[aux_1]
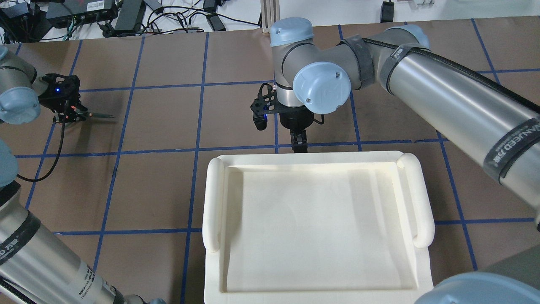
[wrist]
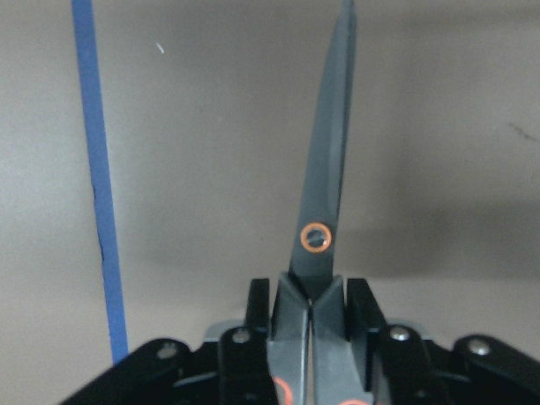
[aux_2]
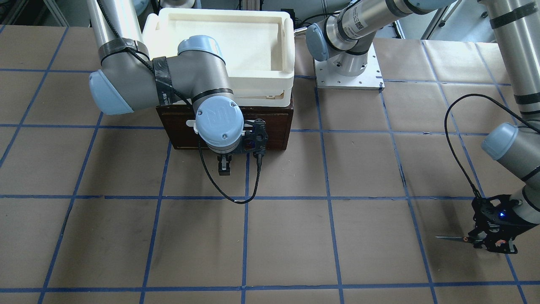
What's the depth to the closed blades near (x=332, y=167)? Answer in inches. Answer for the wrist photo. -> About 5.6 inches.
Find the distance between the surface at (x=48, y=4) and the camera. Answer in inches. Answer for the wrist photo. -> About 7.5 inches.
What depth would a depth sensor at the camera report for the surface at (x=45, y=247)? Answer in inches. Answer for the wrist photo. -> About 8.2 inches.
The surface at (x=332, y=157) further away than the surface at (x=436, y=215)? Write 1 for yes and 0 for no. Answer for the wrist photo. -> 0
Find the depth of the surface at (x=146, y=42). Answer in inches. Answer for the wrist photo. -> About 7.3 inches.
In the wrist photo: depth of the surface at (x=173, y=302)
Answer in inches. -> About 7.8 inches.
